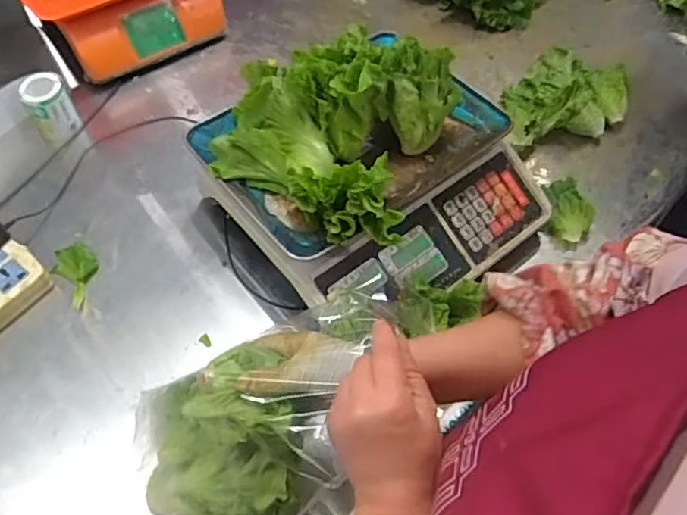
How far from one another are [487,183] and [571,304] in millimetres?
291

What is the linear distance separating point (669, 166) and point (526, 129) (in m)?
0.20

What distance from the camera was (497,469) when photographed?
28.6cm

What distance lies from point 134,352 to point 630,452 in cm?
54.0

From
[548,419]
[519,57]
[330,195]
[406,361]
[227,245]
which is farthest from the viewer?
[519,57]

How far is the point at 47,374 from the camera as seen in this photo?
624mm

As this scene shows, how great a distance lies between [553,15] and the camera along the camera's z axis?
3.153 feet

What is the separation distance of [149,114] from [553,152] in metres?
0.59

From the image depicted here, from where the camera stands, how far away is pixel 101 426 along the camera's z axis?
1.964 ft

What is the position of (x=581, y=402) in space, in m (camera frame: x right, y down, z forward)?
(0.114, 0.069, 0.278)

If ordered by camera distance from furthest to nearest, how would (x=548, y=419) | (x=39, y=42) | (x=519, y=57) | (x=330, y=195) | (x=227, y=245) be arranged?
1. (x=39, y=42)
2. (x=519, y=57)
3. (x=227, y=245)
4. (x=330, y=195)
5. (x=548, y=419)

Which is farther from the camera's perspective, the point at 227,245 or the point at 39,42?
the point at 39,42

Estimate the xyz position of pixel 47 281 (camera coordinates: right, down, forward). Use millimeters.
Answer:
(-342, 28, 672)

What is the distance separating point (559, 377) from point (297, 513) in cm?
27.2

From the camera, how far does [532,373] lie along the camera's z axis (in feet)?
1.08

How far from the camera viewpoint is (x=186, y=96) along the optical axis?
900mm

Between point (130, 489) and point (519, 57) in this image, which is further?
point (519, 57)

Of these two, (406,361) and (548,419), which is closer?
(548,419)

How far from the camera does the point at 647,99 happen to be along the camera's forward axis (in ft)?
2.80

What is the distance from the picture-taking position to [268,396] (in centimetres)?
45.2

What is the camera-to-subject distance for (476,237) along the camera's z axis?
670mm

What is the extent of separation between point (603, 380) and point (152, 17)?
826mm

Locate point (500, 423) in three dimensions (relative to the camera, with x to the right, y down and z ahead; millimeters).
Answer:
(85, 90, 314)
